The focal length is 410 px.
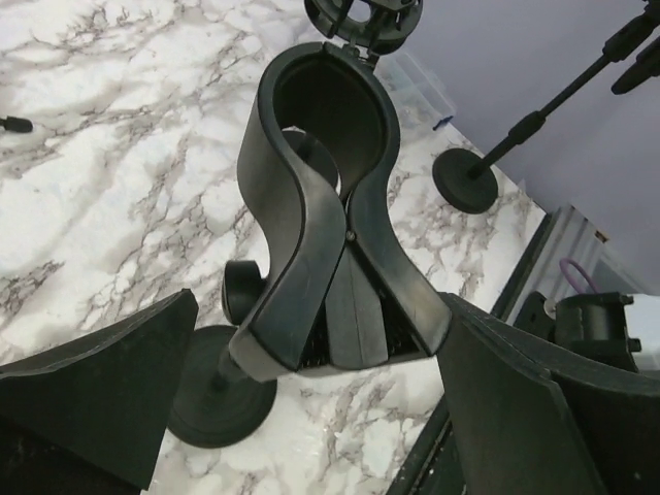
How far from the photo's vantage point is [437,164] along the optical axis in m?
0.60

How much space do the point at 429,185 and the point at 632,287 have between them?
0.39 meters

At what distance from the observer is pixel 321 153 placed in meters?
0.52

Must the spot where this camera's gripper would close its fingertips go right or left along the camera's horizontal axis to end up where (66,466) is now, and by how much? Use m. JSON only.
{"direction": "left", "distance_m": 0.044}

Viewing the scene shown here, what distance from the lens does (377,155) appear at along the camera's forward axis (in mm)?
124

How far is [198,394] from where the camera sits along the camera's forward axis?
0.36m

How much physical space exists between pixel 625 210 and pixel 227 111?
2.029 feet

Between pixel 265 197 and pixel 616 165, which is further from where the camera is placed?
pixel 616 165

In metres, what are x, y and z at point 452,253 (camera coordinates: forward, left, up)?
(0.550, -0.163, -0.001)

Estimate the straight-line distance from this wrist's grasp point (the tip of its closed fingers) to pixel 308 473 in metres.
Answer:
0.30

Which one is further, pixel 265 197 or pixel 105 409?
pixel 265 197

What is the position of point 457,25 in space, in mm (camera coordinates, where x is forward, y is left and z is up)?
(596, -185, 338)

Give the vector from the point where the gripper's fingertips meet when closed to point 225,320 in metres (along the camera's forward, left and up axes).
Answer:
(0.257, 0.102, -0.049)

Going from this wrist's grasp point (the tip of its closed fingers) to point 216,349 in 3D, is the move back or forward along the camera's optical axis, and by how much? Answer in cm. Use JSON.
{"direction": "forward", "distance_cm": 23.4}

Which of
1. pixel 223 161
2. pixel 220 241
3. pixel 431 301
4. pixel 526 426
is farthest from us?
pixel 223 161

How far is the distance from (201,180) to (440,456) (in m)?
0.40

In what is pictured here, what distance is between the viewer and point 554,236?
64.1 cm

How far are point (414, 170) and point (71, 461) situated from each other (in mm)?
560

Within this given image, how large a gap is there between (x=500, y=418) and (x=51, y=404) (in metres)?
0.09

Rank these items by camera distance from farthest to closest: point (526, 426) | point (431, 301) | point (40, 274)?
point (40, 274) > point (431, 301) > point (526, 426)

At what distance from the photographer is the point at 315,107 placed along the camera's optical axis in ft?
0.46

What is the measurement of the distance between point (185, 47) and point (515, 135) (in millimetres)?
444

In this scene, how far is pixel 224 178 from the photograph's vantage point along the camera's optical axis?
46.9 centimetres

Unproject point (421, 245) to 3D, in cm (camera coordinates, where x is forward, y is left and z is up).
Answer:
(53.5, -11.7, 0.8)

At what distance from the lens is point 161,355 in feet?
0.39

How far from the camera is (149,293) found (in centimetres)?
38.9

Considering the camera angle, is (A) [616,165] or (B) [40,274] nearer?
(B) [40,274]
